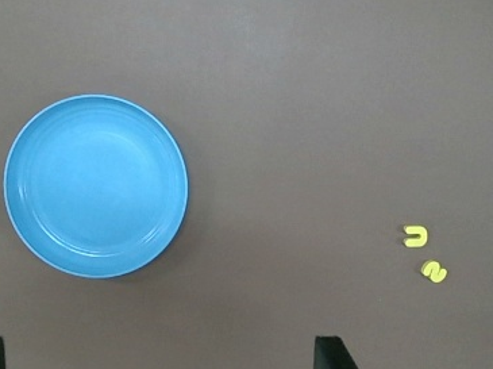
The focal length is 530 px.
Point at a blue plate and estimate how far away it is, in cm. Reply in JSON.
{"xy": [96, 173], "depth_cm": 57.9}
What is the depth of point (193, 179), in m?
0.582
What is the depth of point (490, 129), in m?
0.569
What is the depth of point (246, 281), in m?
0.590
